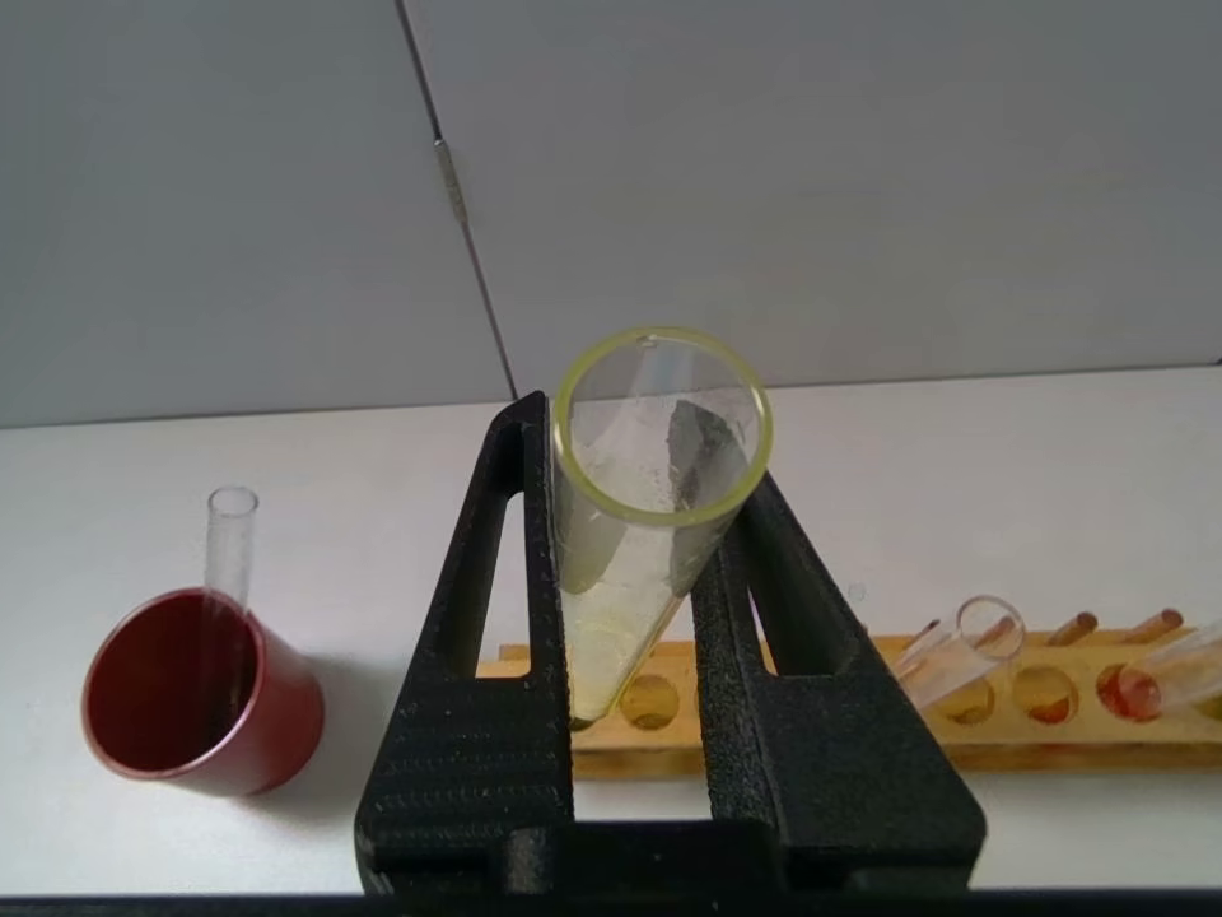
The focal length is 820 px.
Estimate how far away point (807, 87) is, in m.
0.314
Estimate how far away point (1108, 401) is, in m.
0.464
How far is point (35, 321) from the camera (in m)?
0.450
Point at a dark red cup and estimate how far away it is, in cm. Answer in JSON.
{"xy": [150, 679], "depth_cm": 38.8}
